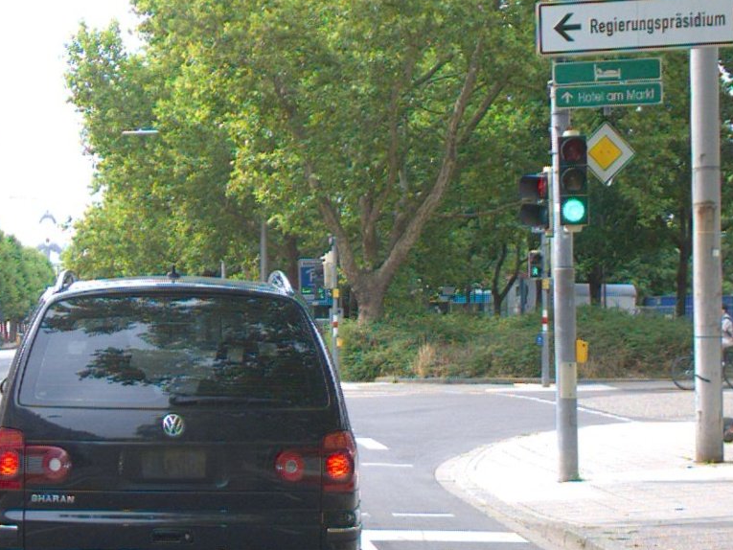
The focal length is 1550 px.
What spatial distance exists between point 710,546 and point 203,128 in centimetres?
4410

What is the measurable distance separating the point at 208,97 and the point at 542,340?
13.6 metres

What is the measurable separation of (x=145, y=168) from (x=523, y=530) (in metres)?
47.4

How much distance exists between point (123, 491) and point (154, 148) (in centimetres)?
5435

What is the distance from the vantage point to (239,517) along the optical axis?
640cm

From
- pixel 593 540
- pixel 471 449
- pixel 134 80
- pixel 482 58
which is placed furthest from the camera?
pixel 134 80

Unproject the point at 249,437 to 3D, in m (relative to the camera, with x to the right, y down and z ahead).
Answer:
(-0.49, 0.64, 6.43)

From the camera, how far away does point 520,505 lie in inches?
526

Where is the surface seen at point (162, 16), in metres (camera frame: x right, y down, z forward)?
(-4.86, -5.87, 36.71)

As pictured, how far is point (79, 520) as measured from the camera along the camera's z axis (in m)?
6.32

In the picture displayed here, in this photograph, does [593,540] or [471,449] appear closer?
[593,540]

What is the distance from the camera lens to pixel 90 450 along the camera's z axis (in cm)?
638

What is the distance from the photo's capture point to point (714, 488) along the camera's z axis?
1391cm

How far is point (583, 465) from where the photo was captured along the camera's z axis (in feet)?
50.2

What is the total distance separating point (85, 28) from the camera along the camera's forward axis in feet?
192

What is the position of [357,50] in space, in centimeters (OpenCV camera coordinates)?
(-21, -475, 3472)

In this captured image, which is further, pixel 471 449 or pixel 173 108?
pixel 173 108

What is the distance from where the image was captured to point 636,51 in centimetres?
1504

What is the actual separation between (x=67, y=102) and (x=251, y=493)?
2094 inches

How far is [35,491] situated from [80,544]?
279 mm

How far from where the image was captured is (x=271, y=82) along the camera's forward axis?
35.7m

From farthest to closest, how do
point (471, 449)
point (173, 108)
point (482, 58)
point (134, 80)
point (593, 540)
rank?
1. point (134, 80)
2. point (173, 108)
3. point (482, 58)
4. point (471, 449)
5. point (593, 540)
